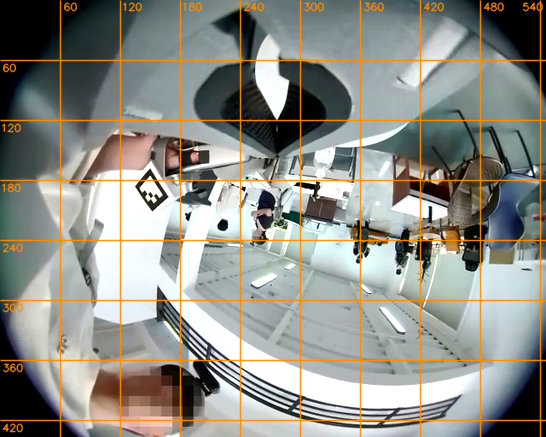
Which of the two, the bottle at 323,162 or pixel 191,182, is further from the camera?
the bottle at 323,162
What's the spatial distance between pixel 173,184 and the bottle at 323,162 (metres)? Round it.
0.4 metres
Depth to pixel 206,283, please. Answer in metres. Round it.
2.6 metres
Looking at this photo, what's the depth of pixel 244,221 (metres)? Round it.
4.9 metres
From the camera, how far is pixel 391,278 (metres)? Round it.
3.8 metres
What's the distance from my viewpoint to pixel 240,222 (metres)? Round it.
5.0 metres
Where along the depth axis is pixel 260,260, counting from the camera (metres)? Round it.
4.6 metres
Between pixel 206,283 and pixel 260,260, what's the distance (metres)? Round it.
2.2 metres
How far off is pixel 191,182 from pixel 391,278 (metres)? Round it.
6.4 metres
